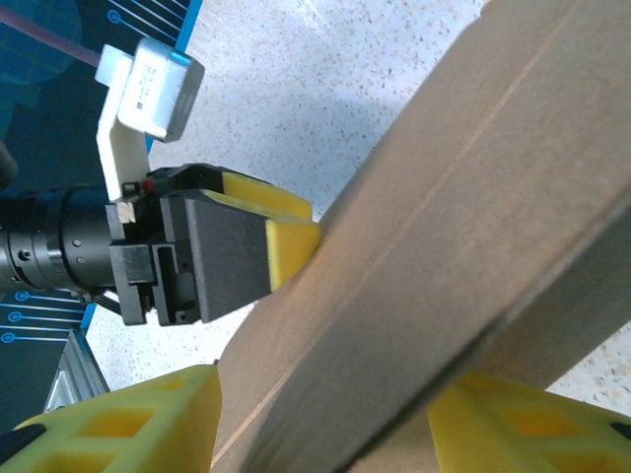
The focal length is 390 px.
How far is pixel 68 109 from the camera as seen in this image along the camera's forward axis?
0.587 meters

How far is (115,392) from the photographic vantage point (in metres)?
0.076

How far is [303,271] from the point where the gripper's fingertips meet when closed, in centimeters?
10.1

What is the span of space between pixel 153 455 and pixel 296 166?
0.300 metres

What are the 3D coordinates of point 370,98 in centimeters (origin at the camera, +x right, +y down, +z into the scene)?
(4.1, -11.0, 29.8)

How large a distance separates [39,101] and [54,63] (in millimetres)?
59

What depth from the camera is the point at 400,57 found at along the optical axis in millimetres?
285

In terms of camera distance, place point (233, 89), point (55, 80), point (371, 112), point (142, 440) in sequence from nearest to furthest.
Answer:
point (142, 440)
point (371, 112)
point (233, 89)
point (55, 80)

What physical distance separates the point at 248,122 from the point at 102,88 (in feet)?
1.149

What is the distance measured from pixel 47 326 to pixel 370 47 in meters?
0.676

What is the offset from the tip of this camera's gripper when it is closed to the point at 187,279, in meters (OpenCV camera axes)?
(-0.062, -0.016, 0.089)

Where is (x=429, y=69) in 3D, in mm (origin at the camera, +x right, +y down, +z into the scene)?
(78, -119, 266)

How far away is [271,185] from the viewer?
0.253 meters

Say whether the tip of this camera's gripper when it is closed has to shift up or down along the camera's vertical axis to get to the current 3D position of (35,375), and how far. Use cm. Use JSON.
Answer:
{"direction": "down", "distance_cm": 19.9}

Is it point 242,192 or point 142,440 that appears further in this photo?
point 242,192

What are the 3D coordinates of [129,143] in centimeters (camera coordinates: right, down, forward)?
(-9.3, -4.8, 19.1)

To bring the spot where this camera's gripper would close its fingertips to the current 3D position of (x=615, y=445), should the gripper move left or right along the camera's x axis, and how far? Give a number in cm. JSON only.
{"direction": "right", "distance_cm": 4.3}

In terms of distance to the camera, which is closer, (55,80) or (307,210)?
(307,210)

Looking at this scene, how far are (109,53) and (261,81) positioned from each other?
0.243 m

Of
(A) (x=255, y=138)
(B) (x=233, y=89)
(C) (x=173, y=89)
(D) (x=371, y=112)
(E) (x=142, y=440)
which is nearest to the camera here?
(E) (x=142, y=440)

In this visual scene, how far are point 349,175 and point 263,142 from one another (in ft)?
0.426

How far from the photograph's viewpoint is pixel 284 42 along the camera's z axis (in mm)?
401

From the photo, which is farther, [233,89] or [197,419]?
[233,89]

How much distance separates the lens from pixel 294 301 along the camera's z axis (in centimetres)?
17.1

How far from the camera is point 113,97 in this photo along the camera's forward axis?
6.82 inches

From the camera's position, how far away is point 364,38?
0.318 m

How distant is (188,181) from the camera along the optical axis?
0.231 meters
